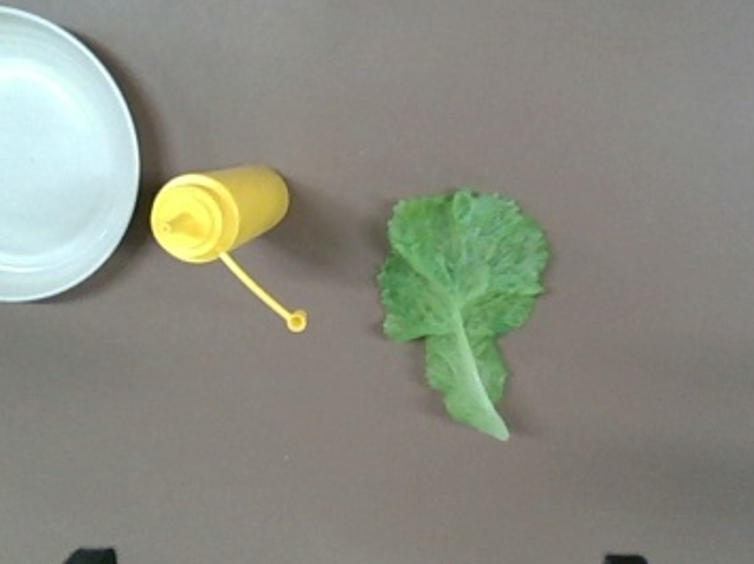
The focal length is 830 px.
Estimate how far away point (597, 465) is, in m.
0.61
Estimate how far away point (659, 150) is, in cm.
55.9
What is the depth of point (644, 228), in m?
0.57
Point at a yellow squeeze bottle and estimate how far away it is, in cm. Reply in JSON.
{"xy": [211, 211], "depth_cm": 43.9}
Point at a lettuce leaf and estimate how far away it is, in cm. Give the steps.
Position in the image: (467, 260)
Edges: (434, 388), (480, 194)
Size in the image = sqrt((480 - 434)^2 + (388 - 194)^2) = 199 px
True size ≈ 13.9 cm
Distance = focal length * true size / size in the image = 830 * 13.9 / 199 = 58.0 cm
